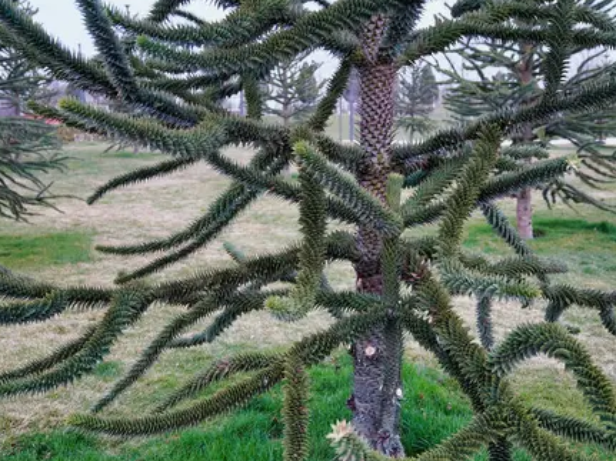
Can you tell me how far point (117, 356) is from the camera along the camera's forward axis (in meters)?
6.95

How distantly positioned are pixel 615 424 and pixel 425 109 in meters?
37.2

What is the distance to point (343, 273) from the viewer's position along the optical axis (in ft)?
35.0

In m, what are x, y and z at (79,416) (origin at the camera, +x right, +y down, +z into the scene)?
(-0.75, 0.61, 1.91)

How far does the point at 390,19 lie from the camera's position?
2.54 meters

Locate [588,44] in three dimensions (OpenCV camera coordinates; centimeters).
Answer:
(136, -90, 287)

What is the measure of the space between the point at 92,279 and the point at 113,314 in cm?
851

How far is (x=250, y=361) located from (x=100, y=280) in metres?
8.49

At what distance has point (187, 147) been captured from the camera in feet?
6.24

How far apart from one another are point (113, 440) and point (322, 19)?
3.89 m

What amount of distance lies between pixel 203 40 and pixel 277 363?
121cm

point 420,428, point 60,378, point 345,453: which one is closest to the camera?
point 345,453

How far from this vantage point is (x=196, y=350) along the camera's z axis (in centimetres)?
717

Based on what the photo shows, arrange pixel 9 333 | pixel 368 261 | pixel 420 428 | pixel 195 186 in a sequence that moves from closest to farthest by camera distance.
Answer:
pixel 368 261 < pixel 420 428 < pixel 9 333 < pixel 195 186

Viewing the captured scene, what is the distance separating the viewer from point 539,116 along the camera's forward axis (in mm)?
2393

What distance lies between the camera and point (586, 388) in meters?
1.63

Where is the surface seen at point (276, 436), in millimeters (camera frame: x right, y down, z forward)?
(-237, 1552, 4384)

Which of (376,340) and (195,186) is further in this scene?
(195,186)

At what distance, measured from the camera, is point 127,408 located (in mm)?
5490

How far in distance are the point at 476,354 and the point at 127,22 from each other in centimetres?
200

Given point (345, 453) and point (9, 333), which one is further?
point (9, 333)

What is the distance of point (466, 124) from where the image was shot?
2.70 metres
